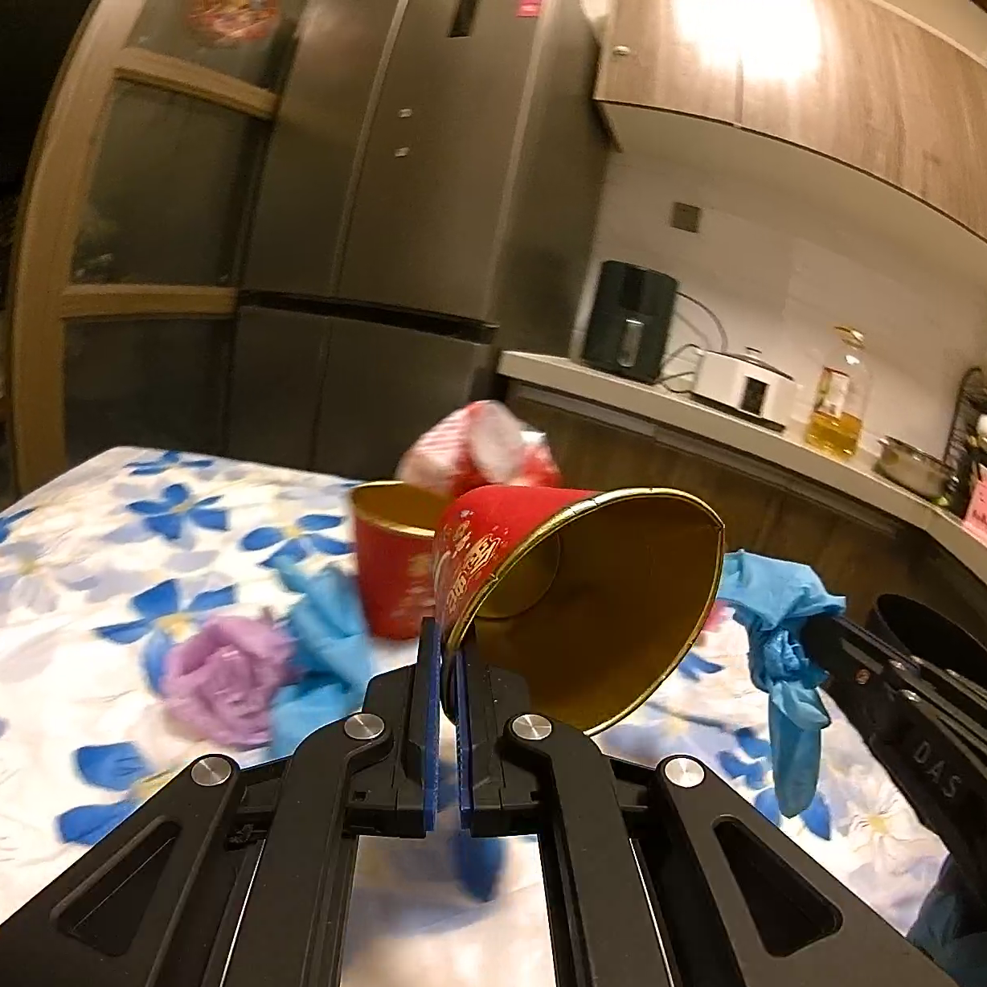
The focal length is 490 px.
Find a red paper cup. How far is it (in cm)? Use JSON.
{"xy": [393, 589], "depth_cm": 28.4}
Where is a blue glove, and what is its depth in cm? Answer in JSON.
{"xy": [772, 596], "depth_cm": 16.1}
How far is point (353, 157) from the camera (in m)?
0.85
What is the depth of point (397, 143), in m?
0.80
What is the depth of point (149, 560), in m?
0.30
